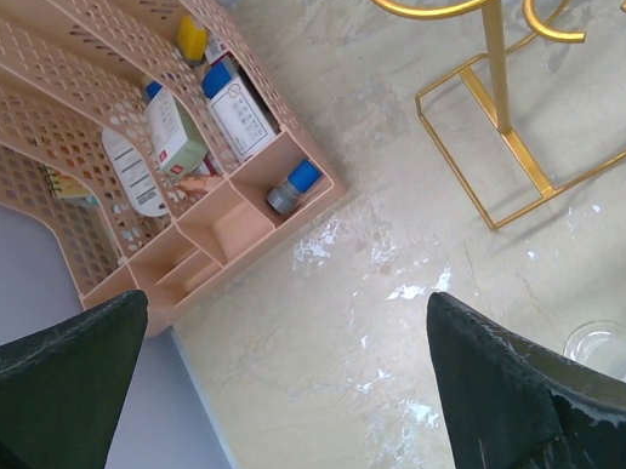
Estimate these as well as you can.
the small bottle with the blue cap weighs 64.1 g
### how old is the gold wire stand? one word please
unknown

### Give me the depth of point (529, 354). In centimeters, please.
9.5 cm.

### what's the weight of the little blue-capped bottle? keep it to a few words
64.1 g

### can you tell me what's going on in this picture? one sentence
a gripper's two dark fingers are over a pale, worn surface with a peach organiser holding small boxes and a bottle, a gold wire stand and part of a clear round item.

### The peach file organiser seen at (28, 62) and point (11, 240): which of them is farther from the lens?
Point (11, 240).

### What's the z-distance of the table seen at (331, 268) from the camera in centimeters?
53.6 cm.

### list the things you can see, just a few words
peach organiser, small boxes, blue-capped bottle, gold stand, clear round item, gripper fingers

